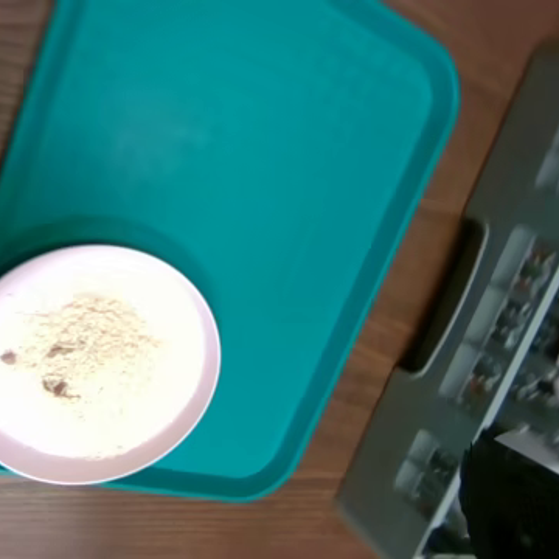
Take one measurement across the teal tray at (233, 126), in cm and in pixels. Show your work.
True size ~ 30.3 cm
Edge pixels: (4, 167), (377, 291)
Size in the image = sqrt((377 - 4)**2 + (291 - 167)**2) = 393 px
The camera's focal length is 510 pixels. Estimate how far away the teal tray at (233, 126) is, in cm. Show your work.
Distance from the camera = focal length * true size / size in the image = 510 * 30.3 / 393 = 39.3 cm
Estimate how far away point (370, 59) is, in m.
0.385
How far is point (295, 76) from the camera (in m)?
0.369
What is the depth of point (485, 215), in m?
0.444
